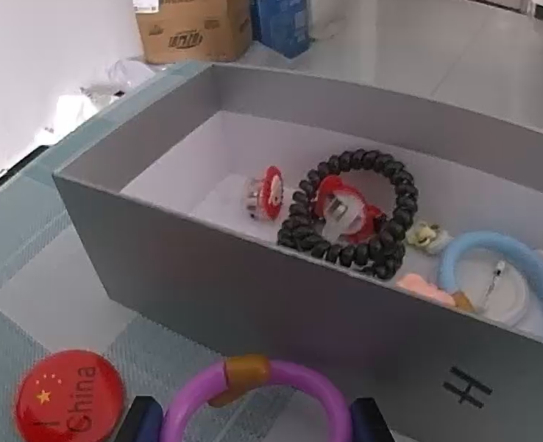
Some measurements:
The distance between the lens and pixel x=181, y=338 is 0.160 m.
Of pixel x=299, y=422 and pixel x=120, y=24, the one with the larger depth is pixel x=120, y=24.
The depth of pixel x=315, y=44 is 1.508 m.
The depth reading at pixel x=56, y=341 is 0.162 m.
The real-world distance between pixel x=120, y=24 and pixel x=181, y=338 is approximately 1.173 m.
